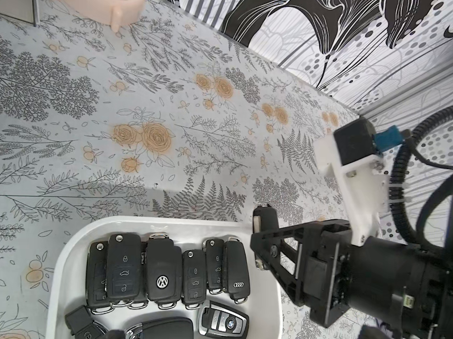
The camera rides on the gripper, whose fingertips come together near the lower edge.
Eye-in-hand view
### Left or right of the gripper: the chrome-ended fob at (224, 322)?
Left.

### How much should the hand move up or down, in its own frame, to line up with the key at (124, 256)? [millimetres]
75 mm down.

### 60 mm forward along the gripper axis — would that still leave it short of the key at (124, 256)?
Yes.

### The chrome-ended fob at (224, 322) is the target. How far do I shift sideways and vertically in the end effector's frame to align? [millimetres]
19 mm left, 192 mm down.

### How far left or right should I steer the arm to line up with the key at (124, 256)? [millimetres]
121 mm left.

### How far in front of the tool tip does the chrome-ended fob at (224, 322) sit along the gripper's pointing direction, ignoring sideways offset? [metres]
About 0.156 m.

